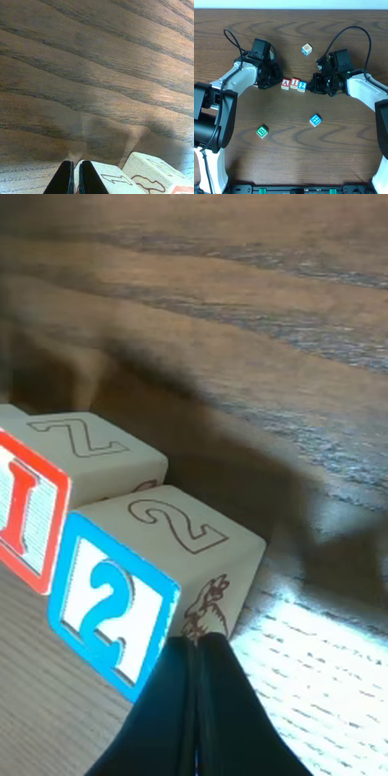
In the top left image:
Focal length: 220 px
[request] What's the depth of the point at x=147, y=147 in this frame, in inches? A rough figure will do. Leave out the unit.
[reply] 5
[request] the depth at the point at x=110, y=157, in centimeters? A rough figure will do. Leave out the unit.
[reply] 12
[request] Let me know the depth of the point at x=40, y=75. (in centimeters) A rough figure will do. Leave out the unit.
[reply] 8
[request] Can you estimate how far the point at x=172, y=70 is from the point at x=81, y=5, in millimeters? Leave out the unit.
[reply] 67
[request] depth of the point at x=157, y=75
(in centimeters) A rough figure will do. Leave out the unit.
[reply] 12
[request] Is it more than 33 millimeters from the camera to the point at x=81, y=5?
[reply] Yes.
